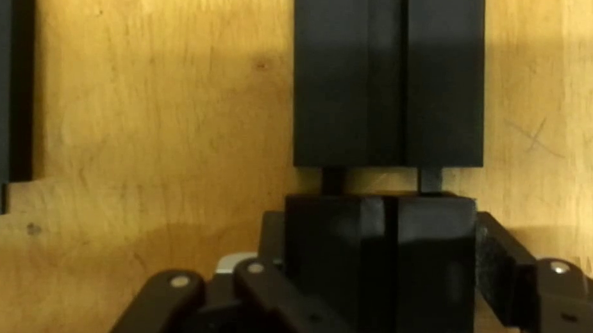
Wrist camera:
estimated depth of the black block at <429, 272> (meters) = 0.152
pixel <182, 61> to pixel <99, 301> dist (meters) = 0.095
pixel <129, 2> depth (meters) = 0.174
the black block at <429, 272> → pixel <413, 57> length (meters) = 0.072
